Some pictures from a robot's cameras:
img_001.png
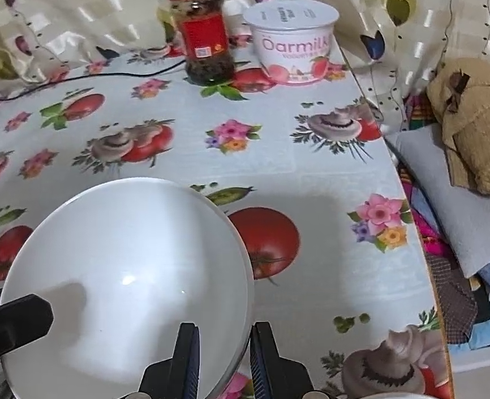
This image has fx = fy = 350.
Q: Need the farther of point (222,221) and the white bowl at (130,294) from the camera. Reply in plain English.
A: The white bowl at (130,294) is further away.
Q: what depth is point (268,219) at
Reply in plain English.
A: Estimated at 28.1 cm.
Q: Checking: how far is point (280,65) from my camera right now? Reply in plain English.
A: 39.8 cm.
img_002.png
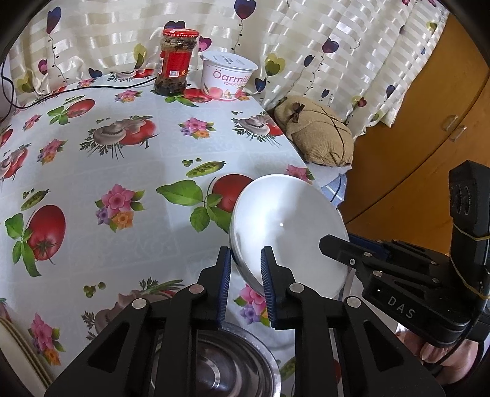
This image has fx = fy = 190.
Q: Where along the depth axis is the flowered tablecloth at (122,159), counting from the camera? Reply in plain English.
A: The depth is 19.8 cm.
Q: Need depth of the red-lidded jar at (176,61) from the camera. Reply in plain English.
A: Around 24.0 cm.
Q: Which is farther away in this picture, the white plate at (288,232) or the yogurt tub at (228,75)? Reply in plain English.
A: The yogurt tub lies farther out.
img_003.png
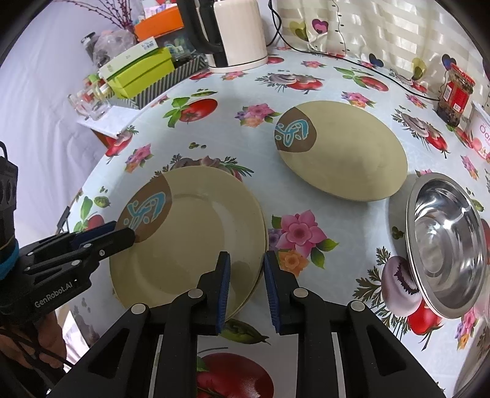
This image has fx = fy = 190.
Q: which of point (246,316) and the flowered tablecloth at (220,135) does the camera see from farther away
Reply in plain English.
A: The flowered tablecloth at (220,135) is further away.
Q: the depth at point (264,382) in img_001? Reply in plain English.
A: Around 8.6 cm.
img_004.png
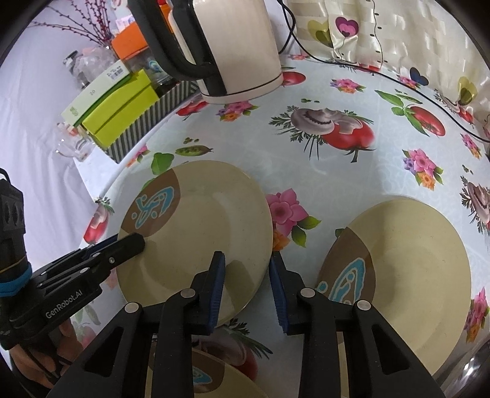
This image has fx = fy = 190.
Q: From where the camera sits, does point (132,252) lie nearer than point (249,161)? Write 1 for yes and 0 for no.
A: 1
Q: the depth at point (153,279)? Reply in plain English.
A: Close to 13.9 cm.
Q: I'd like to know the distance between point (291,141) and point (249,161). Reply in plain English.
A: ~5.0 cm
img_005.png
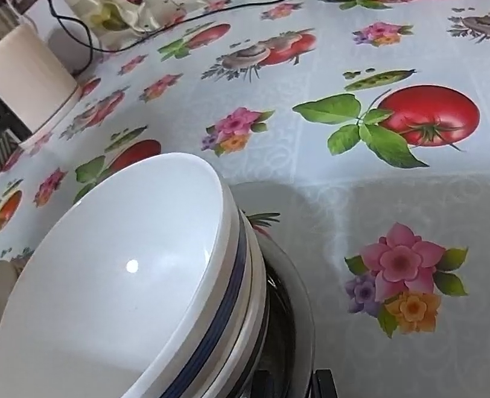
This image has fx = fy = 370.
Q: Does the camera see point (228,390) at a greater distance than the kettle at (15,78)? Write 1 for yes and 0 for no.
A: 0
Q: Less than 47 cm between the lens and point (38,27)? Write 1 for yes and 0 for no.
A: 0
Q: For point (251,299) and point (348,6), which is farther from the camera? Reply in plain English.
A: Point (348,6), I'd say.
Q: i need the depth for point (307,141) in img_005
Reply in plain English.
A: 24.4 cm or so.
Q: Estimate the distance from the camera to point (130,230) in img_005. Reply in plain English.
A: I'd say 15.2 cm.
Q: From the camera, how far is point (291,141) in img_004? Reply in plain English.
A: That's 18.3 cm.
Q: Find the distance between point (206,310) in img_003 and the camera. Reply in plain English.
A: Somewhere near 7.0 cm.
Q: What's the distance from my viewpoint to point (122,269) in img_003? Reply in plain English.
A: The depth is 13.9 cm.
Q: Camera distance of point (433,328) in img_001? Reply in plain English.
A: About 19.6 cm from the camera.
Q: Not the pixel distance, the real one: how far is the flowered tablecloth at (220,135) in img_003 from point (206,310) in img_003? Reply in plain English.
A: Looks like 20.6 cm.
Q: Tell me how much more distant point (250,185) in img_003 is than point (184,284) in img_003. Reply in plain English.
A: The gap is 4.4 cm.
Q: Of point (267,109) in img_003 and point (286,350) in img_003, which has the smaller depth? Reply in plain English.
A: point (286,350) in img_003
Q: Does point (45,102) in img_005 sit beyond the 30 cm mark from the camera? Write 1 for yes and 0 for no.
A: 1
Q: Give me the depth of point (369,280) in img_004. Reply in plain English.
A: Approximately 9.8 cm.
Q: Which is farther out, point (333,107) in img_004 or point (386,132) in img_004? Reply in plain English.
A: That's point (333,107) in img_004.
